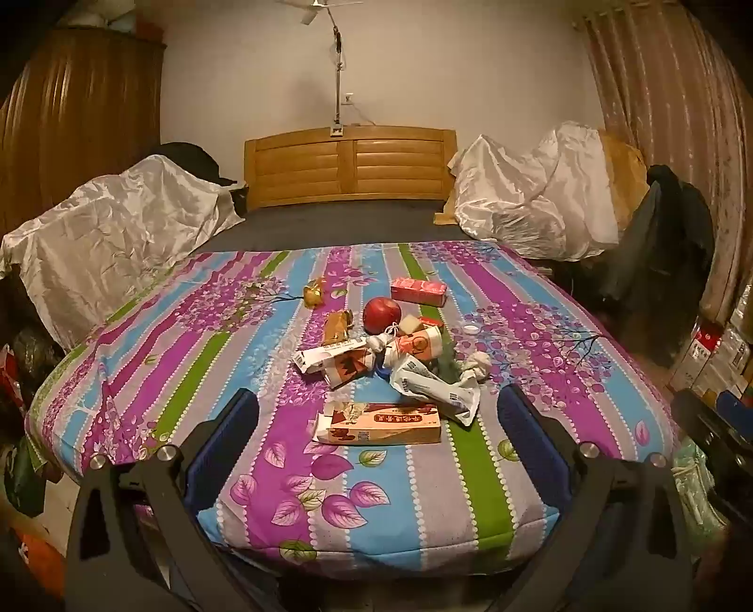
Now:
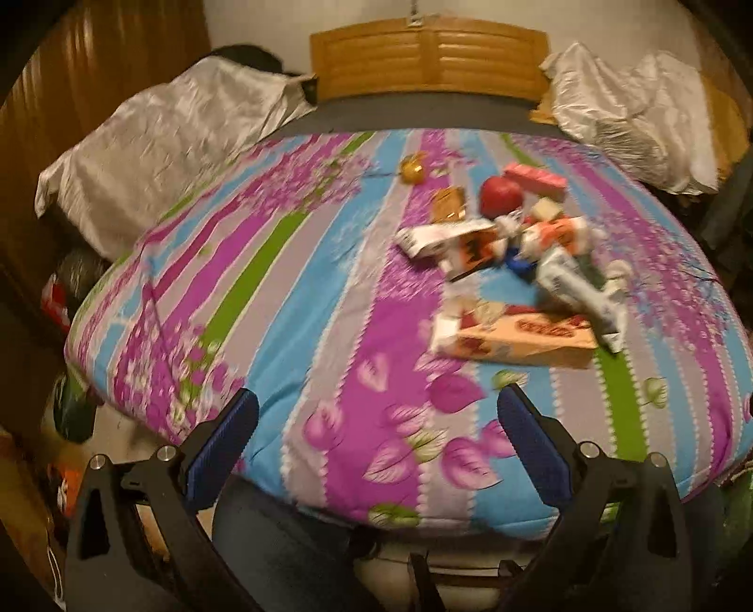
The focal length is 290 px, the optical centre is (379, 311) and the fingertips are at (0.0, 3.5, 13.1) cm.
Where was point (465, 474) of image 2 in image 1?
[340, 518]
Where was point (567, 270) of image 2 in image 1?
[414, 374]
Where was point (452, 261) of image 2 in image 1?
[330, 376]
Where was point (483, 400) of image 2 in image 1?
[351, 470]
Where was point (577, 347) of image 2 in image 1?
[425, 427]
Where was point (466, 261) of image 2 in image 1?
[343, 374]
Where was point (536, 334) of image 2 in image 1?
[390, 423]
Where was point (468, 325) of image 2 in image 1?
[338, 421]
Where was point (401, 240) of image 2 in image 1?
[296, 360]
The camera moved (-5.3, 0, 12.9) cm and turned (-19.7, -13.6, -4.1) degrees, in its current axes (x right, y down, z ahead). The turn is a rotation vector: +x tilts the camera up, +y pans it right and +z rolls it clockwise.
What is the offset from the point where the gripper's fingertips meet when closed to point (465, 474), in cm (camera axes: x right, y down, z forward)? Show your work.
Match in image 1: (340, 518)
Lens distortion: too large to triangulate
Depth by eye ≈ 19.0 cm
Right of the camera ≈ 6.6 cm
Down from the camera ≈ 12.5 cm
From the fingertips = (right, down, depth) - fingertips = (6.6, 12.5, 19.0) - (0.0, 3.5, 13.1) = (6.6, 9.0, 5.9) cm
Between the fingers? no
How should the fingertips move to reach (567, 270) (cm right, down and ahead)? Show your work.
Match in image 1: (414, 374)
Lens distortion: too large to triangulate
Depth by eye ≈ 25.5 cm
Right of the camera ≈ 19.7 cm
Down from the camera ≈ -4.2 cm
From the fingertips = (right, down, depth) - fingertips = (19.7, -4.2, 25.5) - (0.0, 3.5, 13.1) = (19.7, -7.7, 12.4) cm
Between the fingers? no
